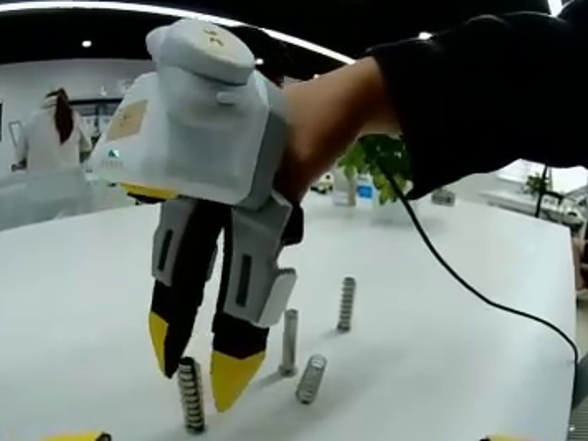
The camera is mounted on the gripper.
(1) Tell me the distance between the camera and the spot at (544, 350).
(A) 31.0 cm
(B) 14.8 cm
(C) 7.1 cm
(D) 64.5 cm
Solution: A
(2) How far away does the spot at (81, 78) sit from the point where this was shot?
(A) 225.2 cm
(B) 458.2 cm
Solution: B
(3) How far off is the spot at (263, 123) from whoever took this picture?
(A) 9.5 cm
(B) 6.2 cm
(C) 14.6 cm
Solution: C
(4) Could you estimate how far the spot at (402, 172) is from the camera?
(A) 365.1 cm
(B) 144.2 cm
(C) 90.6 cm
(D) 229.4 cm
Solution: C
(5) I want the depth gap: how far behind the spot at (154, 398) is the spot at (372, 342)?
(A) 6.2 cm
(B) 10.5 cm
Solution: B
(6) Work out how far the spot at (431, 276) is from the camera's viewpoint.
(A) 101.7 cm
(B) 54.9 cm
Solution: B
(7) How long would a straight line from the spot at (402, 172) to the spot at (81, 78) be?
(A) 569.1 cm
(B) 929.3 cm
(C) 348.5 cm
(D) 1517.6 cm
Solution: A
